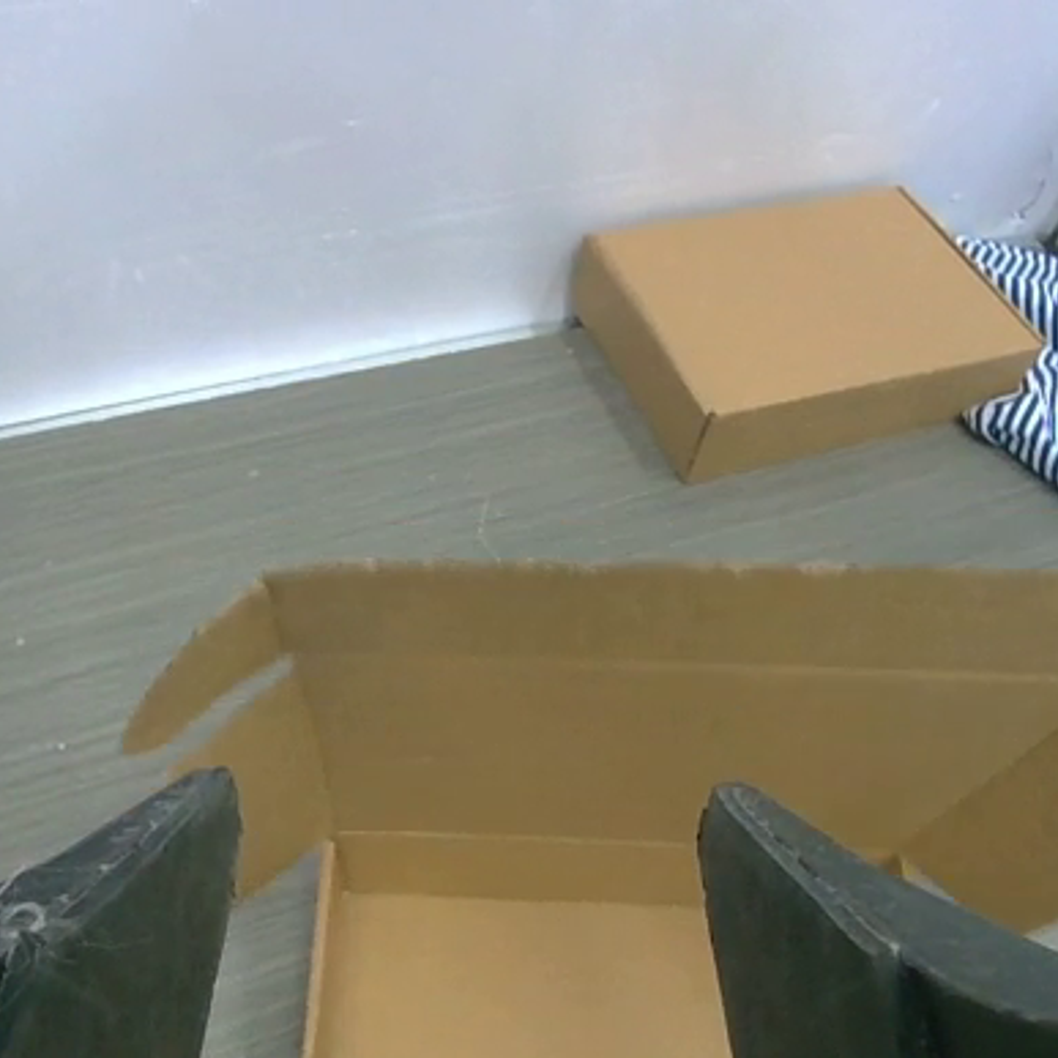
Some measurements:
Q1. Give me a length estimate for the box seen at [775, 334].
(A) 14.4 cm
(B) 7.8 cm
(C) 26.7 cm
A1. C

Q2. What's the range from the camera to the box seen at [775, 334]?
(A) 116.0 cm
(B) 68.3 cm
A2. B

